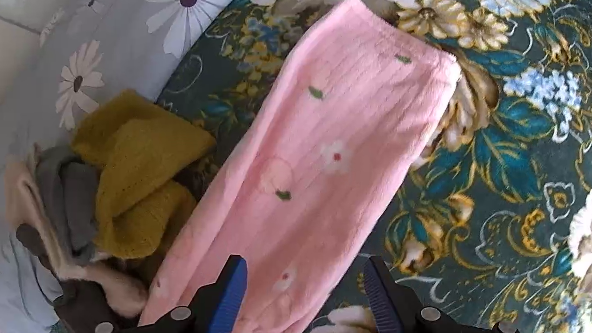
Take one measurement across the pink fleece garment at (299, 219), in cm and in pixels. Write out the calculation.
Actual size ≈ 16.9 cm
Edge pixels: (219, 170), (356, 254)
Apparent size = √((356 − 219)² + (254 − 170)²) = 161 px
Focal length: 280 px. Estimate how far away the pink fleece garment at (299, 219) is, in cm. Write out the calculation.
Depth = focal length × actual size ÷ apparent size = 280 × 16.9 ÷ 161 = 29.4 cm
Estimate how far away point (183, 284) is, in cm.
30.6
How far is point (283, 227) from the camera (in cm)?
29.4
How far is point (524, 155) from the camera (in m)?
0.232
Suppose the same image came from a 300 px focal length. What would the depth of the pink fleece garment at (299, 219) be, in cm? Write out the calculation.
Depth = focal length × actual size ÷ apparent size = 300 × 16.9 ÷ 161 = 31.5 cm
